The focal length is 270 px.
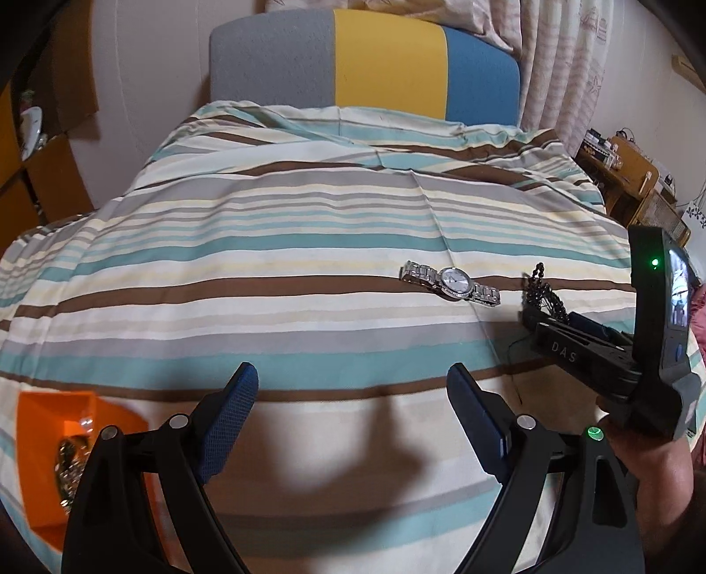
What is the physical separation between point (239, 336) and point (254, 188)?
19.7 centimetres

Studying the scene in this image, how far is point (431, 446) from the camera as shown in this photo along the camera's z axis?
138 mm

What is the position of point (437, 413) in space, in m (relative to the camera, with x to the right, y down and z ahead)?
(0.052, 0.073, 0.152)

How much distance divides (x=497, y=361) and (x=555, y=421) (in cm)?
7.1

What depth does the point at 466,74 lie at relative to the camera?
0.650 m

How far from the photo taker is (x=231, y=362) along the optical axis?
159 mm

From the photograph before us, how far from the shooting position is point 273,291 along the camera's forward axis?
0.199 metres

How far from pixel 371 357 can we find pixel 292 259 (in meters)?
0.105

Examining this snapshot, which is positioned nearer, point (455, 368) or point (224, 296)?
point (455, 368)

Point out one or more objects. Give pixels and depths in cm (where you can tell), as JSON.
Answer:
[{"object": "cluttered wooden cabinet", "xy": [636, 177]}, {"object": "orange box", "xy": [40, 424]}, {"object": "silver wristwatch", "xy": [450, 283], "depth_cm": 21.8}, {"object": "striped bedspread", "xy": [274, 283], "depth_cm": 20.5}]

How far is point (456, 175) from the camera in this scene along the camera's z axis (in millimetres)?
369

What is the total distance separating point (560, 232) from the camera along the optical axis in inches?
12.06

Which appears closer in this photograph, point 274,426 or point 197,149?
point 274,426

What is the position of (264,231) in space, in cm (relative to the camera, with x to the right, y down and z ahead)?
(-8.3, -6.0, 24.0)

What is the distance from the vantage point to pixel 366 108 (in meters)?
0.688

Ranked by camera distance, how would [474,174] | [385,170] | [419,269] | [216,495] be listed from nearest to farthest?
1. [216,495]
2. [419,269]
3. [385,170]
4. [474,174]

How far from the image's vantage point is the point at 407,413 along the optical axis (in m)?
0.151

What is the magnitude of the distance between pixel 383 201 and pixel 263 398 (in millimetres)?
233
